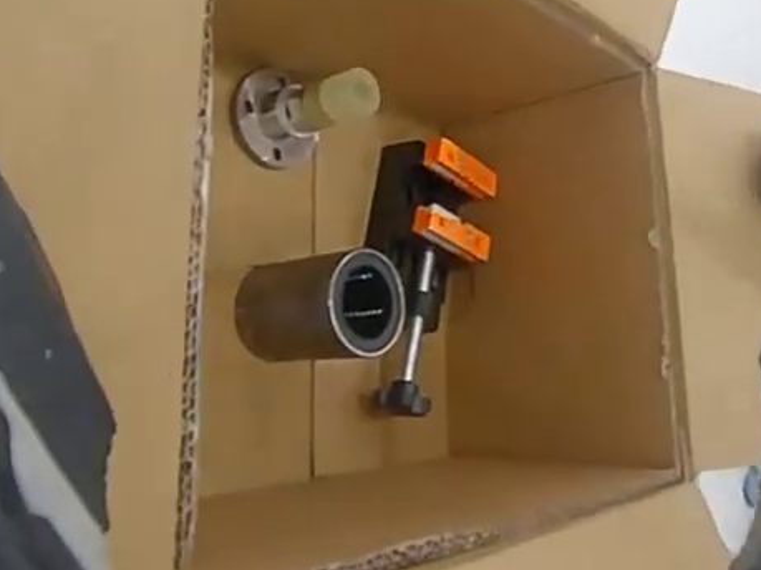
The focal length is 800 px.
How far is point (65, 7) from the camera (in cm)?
15.7
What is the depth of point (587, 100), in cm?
47.8
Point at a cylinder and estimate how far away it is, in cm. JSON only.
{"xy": [324, 307], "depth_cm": 36.4}
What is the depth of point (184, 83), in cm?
21.2
